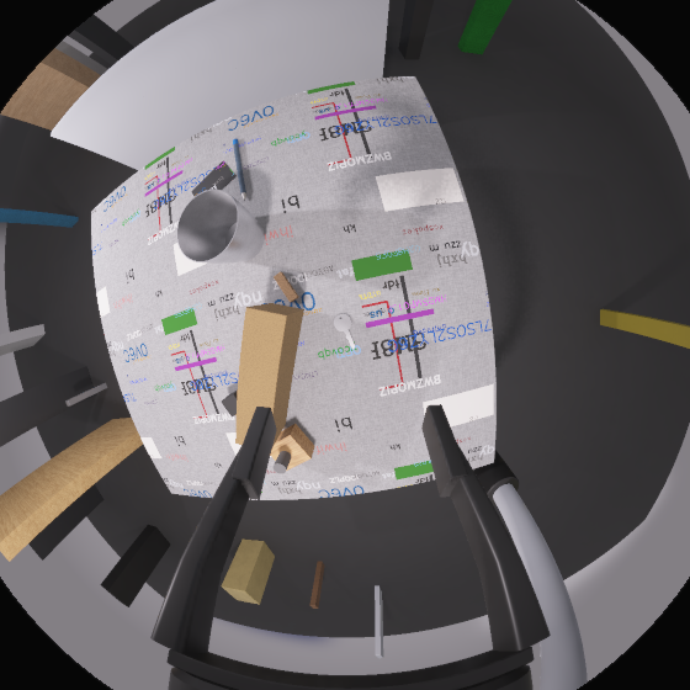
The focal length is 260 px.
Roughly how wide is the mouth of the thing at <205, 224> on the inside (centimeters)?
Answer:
roughly 9.6 cm
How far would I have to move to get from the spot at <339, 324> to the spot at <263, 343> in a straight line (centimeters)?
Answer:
roughly 13.3 cm
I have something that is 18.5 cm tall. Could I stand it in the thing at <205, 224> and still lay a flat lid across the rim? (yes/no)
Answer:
no
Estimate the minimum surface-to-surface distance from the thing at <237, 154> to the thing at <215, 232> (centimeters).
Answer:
roughly 3.0 cm
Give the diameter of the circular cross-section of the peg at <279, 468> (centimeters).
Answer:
roughly 2.3 cm
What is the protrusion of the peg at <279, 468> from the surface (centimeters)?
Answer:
roughly 3.8 cm
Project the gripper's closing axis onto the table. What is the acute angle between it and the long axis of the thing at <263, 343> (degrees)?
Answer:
roughly 77°
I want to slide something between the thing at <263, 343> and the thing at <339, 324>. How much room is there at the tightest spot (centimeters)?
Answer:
roughly 5.1 cm
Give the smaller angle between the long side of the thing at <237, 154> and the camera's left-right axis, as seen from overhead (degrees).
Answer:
roughly 76°
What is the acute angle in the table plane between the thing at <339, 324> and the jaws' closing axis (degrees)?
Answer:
roughly 69°
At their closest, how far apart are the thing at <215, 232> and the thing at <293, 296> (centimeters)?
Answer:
roughly 4.9 cm
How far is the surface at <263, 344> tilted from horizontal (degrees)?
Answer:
roughly 0°
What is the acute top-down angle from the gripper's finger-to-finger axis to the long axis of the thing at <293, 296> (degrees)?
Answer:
roughly 57°
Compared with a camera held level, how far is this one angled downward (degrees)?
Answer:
roughly 78°
